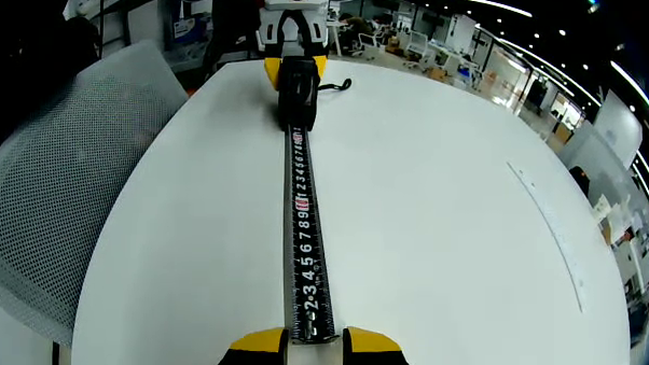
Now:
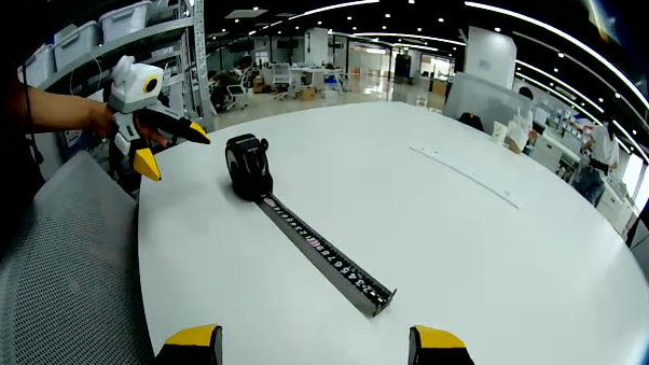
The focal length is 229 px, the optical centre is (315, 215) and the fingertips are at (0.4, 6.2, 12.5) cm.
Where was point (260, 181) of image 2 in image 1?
[296, 110]
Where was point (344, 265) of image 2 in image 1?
[311, 254]
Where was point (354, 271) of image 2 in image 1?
[315, 270]
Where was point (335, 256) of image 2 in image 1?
[311, 236]
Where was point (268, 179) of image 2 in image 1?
[310, 112]
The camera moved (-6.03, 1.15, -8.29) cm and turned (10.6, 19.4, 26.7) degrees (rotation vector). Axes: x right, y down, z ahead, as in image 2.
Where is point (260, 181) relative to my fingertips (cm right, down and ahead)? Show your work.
Same point in image 1: (296, 110)
Lens distortion: small
Without the rotation = (296, 110) rotated by (-10.6, -19.4, -26.7) degrees = (179, 186)
Shift in x = 179 − 260 = -81 px
Pixels from centre = 179 − 315 = -136 px
Depth = (focal length × move right − pixels from centre × move ahead) ÷ shift = (229 × (-6.03) − (-136) × (-8.29)) ÷ (-81) = (-1380.87 − 1127.44) ÷ (-81) = -2508.31 ÷ (-81) = 31.0 cm
Right of the camera ≈ -7.7 cm
Down from the camera ≈ -4.8 cm
From the fingertips = (right, down, depth) − fingertips = (-7.7, -4.8, 31.0) − (0.4, 6.2, 12.5) = (-8.1, -11.0, 18.5) cm
Would the fingertips close on that exact spot? no
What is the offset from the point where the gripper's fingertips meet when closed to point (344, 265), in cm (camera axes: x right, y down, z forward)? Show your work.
Same point in image 1: (311, 254)
Lens distortion: small
Without the rotation = (311, 254) rotated by (-10.6, -19.4, -26.7) degrees = (262, 318)
Shift in x = 262 − 344 = -82 px
Pixels from centre = 262 − 315 = -53 px
Depth = (focal length × move right − pixels from centre × move ahead) ÷ shift = (229 × (-6.03) − (-53) × (-8.29)) ÷ (-82) = (-1380.87 − 439.37) ÷ (-82) = -1820.24 ÷ (-82) = 22.2 cm
Right of the camera = (x − centre x) × depth ÷ focal length = (344 − 315) × 22.2 ÷ 229 = 2.8 cm
Down from the camera = (y − centre y) × depth ÷ focal length = (265 − 215) × 22.2 ÷ 229 = 4.8 cm
From the fingertips = (right, down, depth) − fingertips = (2.8, 4.8, 22.2) − (0.4, 6.2, 12.5) = (2.4, -1.4, 9.7) cm
Would the fingertips close on that exact spot? no
